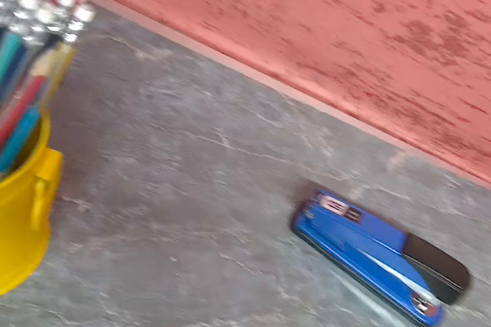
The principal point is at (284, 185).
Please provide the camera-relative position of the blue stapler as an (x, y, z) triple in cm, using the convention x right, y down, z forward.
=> [10.0, 6.2, 37.8]
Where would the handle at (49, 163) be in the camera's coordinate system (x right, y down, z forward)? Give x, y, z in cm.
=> [-12.2, -1.2, 24.1]
